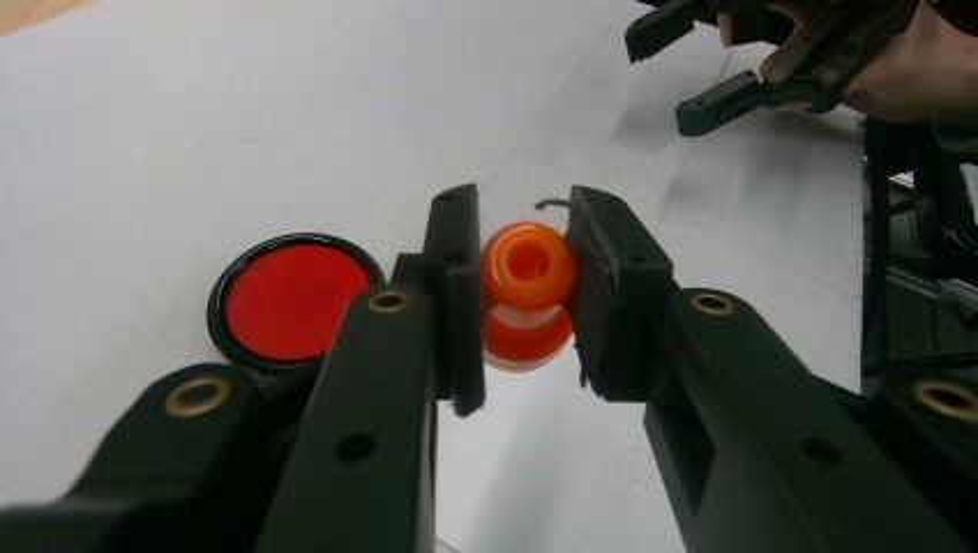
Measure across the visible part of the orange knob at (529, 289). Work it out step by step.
True span ~ 3.2 cm
Opposite edges: (529, 222), (529, 369)
Apparent span = 369 - 222 = 147 px
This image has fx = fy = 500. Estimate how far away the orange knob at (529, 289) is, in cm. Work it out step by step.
Distance = focal length * true span / apparent span = 500 * 3.2 / 147 = 10.9 cm
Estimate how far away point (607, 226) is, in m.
0.09
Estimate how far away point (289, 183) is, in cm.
25.2
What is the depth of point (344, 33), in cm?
34.2
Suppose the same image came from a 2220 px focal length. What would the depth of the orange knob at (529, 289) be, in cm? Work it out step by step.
Distance = focal length * true span / apparent span = 2220 * 3.2 / 147 = 48.3 cm
